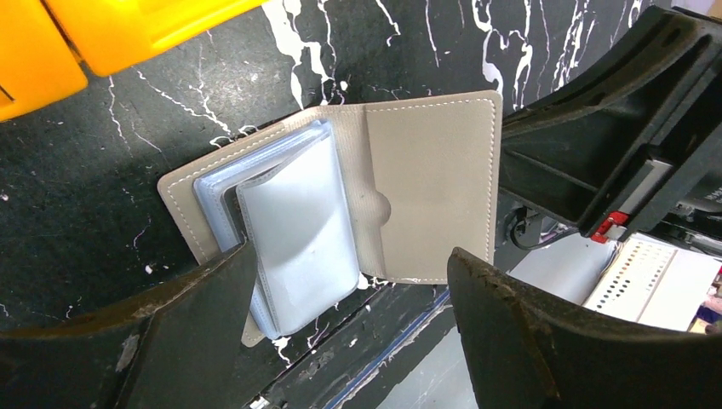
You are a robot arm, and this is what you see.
Question: am i left of the wallet seen at <407, 169>
Answer in JSON.
Answer: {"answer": true}

Question: how far forward along the gripper's pointing direction is the wallet seen at <407, 169> relative to the finger tips
[millimetres] Answer in JSON.
Answer: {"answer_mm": 43}

